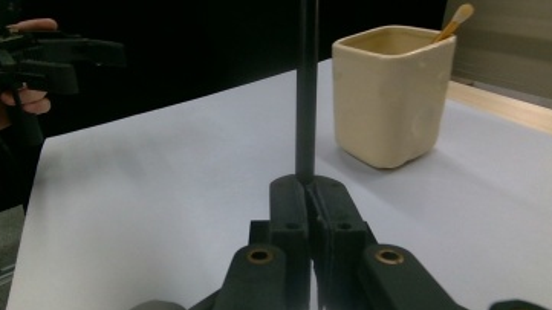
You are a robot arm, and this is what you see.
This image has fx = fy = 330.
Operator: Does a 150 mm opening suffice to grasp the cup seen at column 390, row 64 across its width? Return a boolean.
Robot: True
